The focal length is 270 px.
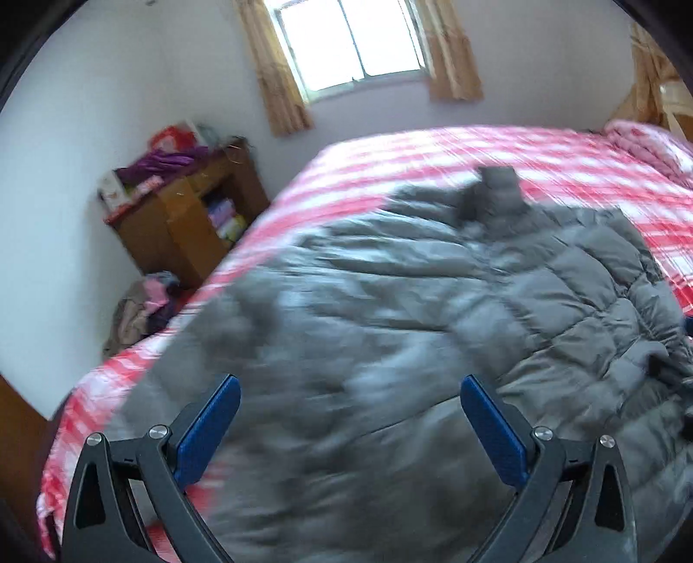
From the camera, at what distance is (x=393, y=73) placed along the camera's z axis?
155.3cm

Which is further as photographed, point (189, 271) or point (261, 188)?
point (261, 188)

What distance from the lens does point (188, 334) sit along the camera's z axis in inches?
11.35

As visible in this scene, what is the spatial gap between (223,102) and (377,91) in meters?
1.360

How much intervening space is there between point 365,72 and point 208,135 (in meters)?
1.477

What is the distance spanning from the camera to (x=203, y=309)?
1.001 feet

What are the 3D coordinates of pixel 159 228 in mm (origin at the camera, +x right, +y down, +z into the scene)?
(-1155, -437, 1318)

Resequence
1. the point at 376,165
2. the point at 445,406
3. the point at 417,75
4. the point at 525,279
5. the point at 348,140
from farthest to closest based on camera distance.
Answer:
the point at 348,140 → the point at 417,75 → the point at 376,165 → the point at 525,279 → the point at 445,406

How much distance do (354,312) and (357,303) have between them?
11mm

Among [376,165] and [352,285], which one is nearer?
[352,285]

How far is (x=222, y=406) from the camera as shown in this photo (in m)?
0.091

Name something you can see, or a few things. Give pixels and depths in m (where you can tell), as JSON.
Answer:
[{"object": "wooden desk", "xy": [186, 225], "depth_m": 1.440}, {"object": "grey quilted puffer jacket", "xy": [432, 325], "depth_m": 0.209}, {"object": "curtained window", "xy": [351, 43]}, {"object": "red-and-white checked bed", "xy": [432, 152], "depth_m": 0.741}]

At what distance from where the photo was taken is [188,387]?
238 millimetres

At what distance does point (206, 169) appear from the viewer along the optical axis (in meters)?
1.581

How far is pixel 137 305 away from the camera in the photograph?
1.285 metres

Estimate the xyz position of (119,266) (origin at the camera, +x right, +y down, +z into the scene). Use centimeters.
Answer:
(-161.3, -23.2, 138.4)

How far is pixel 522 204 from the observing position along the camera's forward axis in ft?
1.000

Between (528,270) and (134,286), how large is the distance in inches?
76.90
